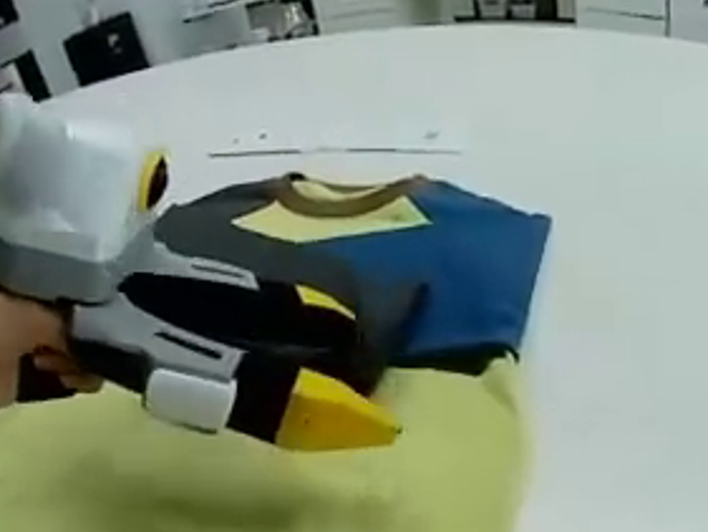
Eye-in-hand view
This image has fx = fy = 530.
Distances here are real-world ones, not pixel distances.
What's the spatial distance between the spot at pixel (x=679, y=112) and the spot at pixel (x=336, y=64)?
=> 53.2 cm
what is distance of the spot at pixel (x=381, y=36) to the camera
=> 97.2 cm
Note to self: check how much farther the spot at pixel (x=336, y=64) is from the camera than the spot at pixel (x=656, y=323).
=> 56.5 cm
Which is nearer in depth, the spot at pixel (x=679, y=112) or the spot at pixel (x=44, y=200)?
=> The spot at pixel (x=44, y=200)
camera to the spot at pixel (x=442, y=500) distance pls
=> 21.2 cm
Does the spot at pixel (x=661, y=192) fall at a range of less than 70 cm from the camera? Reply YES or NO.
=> YES
